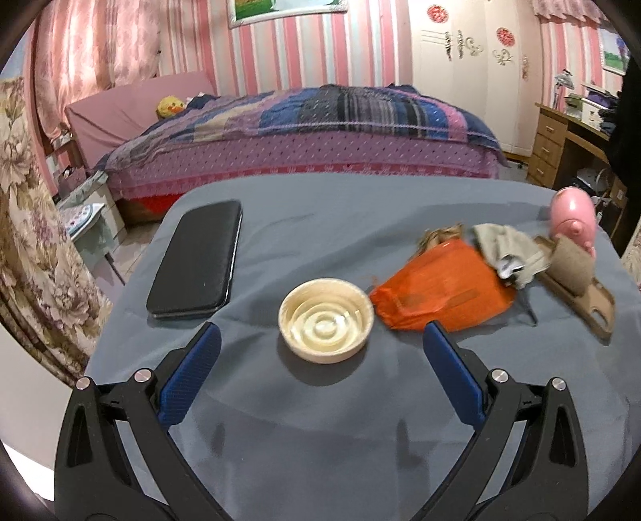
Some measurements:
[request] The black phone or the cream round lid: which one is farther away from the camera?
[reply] black phone
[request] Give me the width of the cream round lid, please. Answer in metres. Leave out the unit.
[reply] 0.061
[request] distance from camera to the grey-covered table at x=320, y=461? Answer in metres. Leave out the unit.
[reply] 0.099
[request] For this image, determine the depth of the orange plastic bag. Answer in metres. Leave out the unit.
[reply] 0.149
